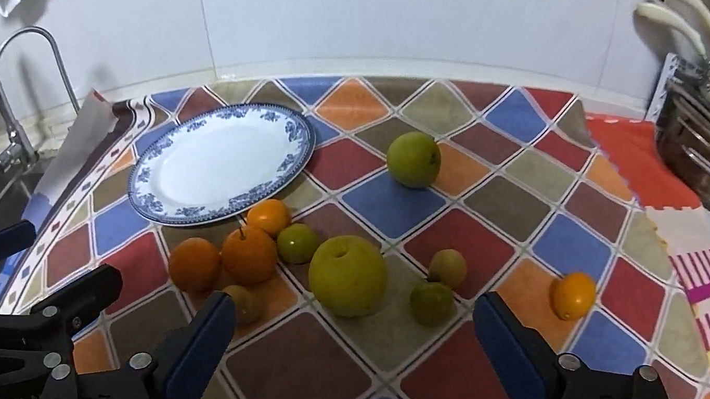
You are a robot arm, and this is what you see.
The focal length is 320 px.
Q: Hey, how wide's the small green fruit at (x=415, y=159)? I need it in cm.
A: 4.8 centimetres
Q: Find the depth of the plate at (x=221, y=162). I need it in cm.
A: 32.8 centimetres
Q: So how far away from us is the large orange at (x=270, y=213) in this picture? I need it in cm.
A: 23.7 centimetres
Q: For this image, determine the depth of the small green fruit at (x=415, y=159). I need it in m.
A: 0.267 metres
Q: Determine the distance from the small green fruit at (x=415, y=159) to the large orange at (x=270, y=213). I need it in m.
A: 0.126 metres
